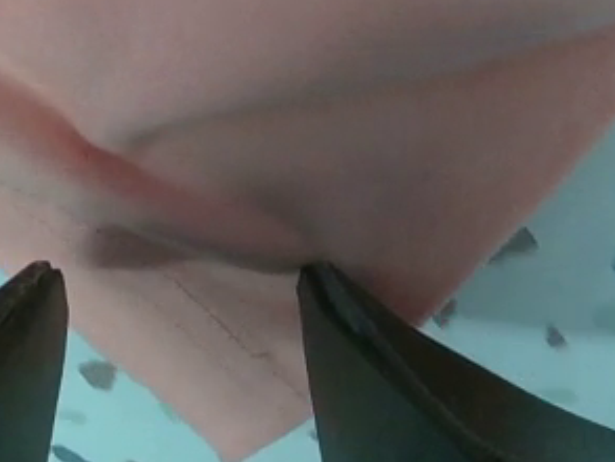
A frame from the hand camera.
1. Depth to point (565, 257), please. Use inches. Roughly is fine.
6 inches.
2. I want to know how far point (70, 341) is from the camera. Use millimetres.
177 millimetres.
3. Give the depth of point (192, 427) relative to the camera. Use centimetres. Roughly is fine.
19 centimetres.
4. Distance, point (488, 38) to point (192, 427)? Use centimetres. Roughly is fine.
11 centimetres.
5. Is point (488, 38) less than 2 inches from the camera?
No.
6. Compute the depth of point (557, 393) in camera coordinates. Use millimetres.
162 millimetres.
